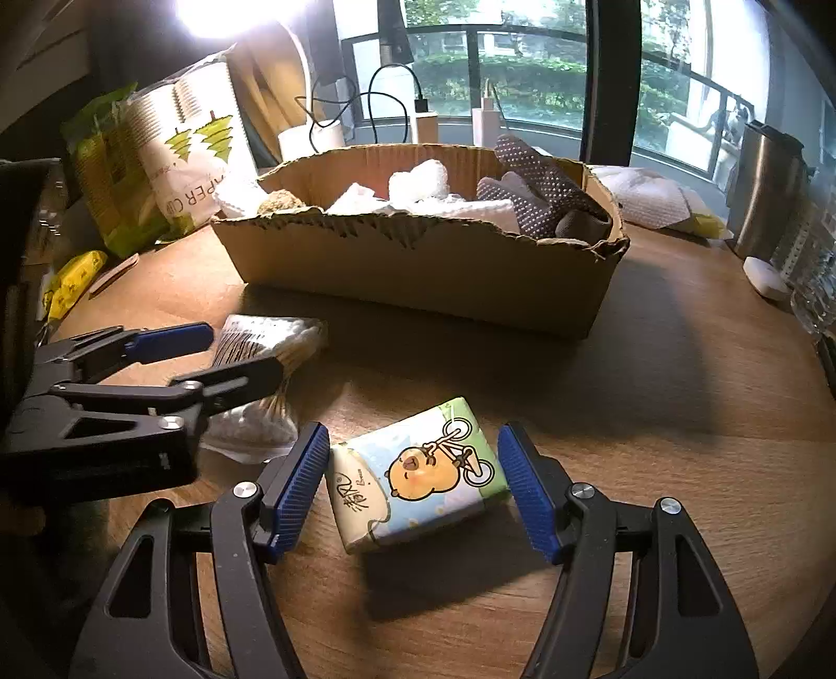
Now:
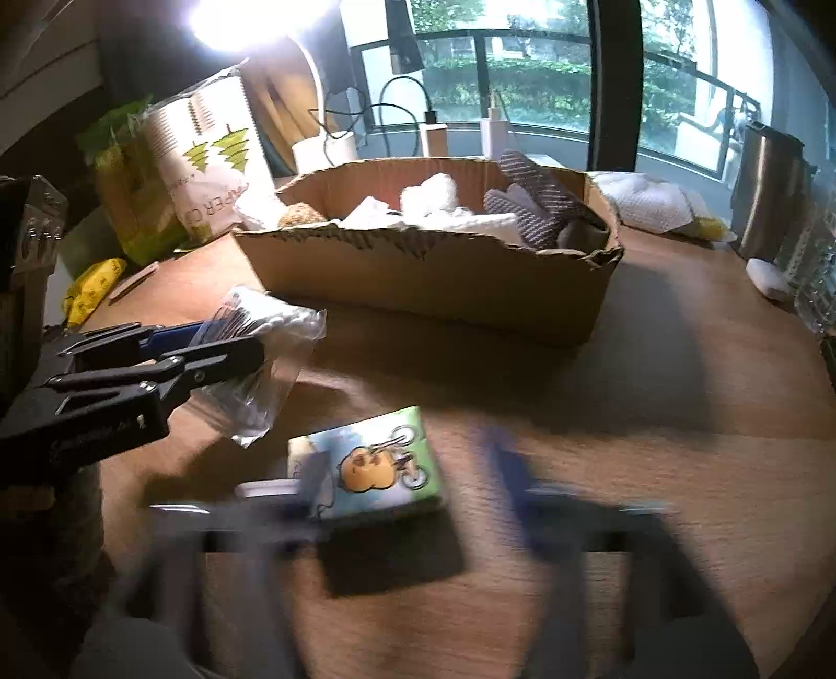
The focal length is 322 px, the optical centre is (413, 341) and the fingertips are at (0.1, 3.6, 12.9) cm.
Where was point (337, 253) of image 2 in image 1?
[320, 242]
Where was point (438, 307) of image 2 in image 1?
[429, 302]
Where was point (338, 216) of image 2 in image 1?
[322, 203]
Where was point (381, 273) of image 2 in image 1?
[367, 263]
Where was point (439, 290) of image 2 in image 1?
[429, 282]
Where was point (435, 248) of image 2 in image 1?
[426, 236]
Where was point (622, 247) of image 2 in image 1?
[627, 239]
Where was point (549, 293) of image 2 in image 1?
[549, 286]
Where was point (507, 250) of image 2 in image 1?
[505, 239]
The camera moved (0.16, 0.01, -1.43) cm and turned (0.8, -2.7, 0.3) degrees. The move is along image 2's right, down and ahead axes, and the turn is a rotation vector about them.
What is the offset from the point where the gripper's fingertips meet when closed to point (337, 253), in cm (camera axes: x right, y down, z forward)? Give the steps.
In image 1: (320, 242)
Lens distortion: small
With the camera's turn undone = (320, 242) rotated by (-0.8, 2.7, -0.3) degrees = (336, 249)
Shift in y = 249 - 253 = -4 px, too small to triangulate
Depth: about 18.5 cm
Right of the camera: about -4.6 cm
Down from the camera: about -5.3 cm
Offset = (right, down, depth) - fingertips = (-4.6, -5.3, 18.5) - (0.1, 3.6, 12.9) = (-4.7, -8.9, 5.6) cm
Between the fingers? no
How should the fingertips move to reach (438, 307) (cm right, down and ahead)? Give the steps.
In image 1: (429, 302)
Lens distortion: small
With the camera's turn undone = (429, 302) rotated by (-0.8, 2.7, -0.3) degrees = (444, 306)
Shift in x = 444 - 438 = 6 px, too small to triangulate
Depth: about 19.9 cm
Right of the camera = (x - centre x) * depth / focal length = (438 - 413) * 19.9 / 322 = 1.5 cm
Down from the camera = (y - centre y) * depth / focal length = (307 - 341) * 19.9 / 322 = -2.1 cm
Offset = (right, down, depth) - fingertips = (1.5, -2.1, 19.9) - (0.1, 3.6, 12.9) = (1.4, -5.7, 7.0) cm
Between the fingers? no
